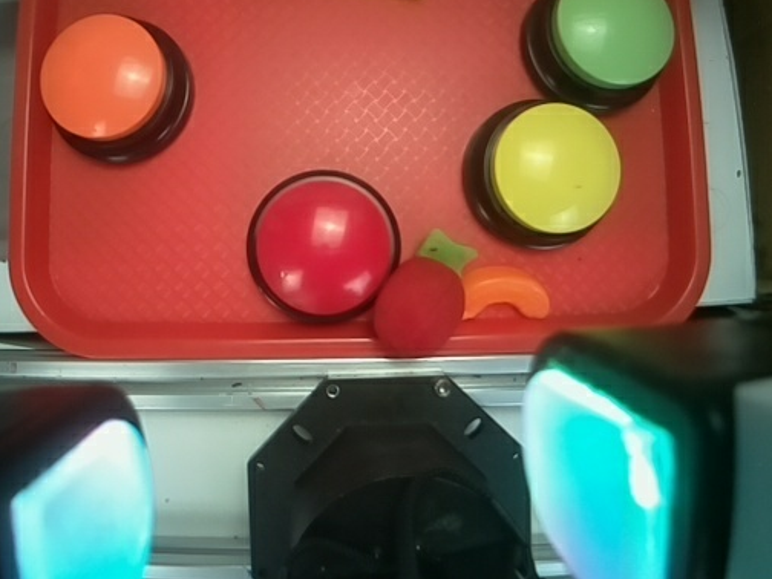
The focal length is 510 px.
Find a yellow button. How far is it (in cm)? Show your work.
Location: (555, 163)
Edges: (556, 103), (556, 233)
Apparent span = 233 - 103 = 130 px
Physical span ≈ 7.1 cm
Distance from the camera = focal length · physical span / apparent span = 510 · 7.1 / 130 = 27.9 cm
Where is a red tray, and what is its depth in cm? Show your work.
Location: (323, 72)
Edges: (15, 112), (698, 103)
Apparent span = √((698 - 15)² + (112 - 103)²) = 683 px
Physical span ≈ 40.6 cm
Distance from the camera = focal length · physical span / apparent span = 510 · 40.6 / 683 = 30.3 cm
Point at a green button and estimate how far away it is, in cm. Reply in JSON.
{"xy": [613, 19], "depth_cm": 27.3}
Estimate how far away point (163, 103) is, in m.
0.28
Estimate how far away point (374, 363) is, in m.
0.29
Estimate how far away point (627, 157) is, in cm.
30.6
